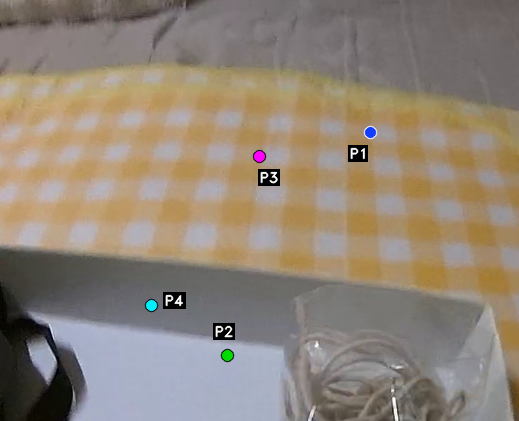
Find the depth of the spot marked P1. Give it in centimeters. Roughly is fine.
39
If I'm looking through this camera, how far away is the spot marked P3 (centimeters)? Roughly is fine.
37
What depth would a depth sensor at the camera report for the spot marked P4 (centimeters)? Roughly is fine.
25
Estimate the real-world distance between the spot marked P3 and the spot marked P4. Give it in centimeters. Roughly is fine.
15
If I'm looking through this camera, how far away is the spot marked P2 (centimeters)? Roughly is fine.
25
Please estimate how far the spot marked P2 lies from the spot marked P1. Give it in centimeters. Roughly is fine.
22
